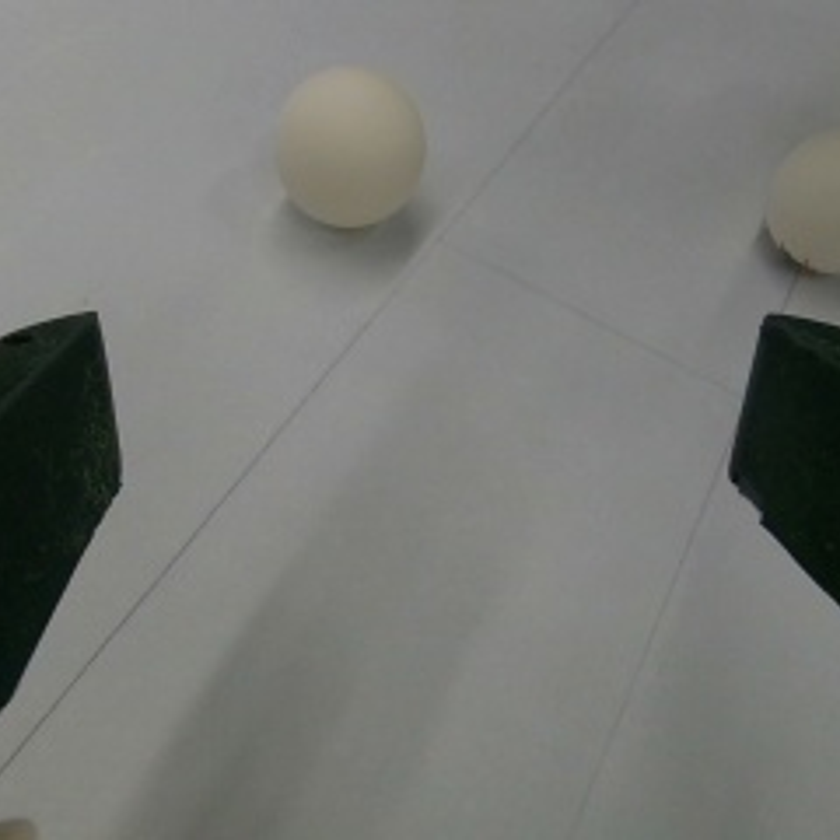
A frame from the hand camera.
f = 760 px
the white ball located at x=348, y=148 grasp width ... 0.04 m
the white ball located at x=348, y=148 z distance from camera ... 0.18 m
